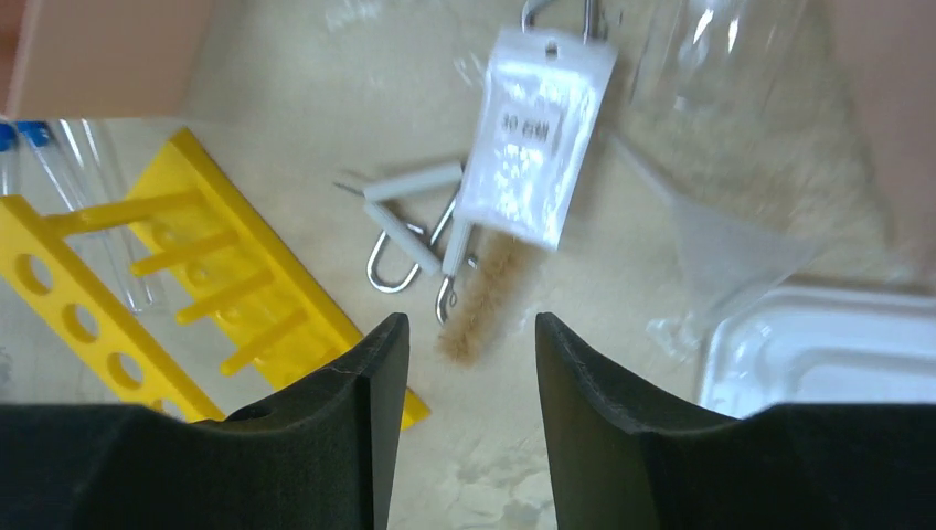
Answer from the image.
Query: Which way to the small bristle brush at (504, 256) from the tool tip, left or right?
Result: From what I can see, right.
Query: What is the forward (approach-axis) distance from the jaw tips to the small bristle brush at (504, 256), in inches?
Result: 3.4in ahead.
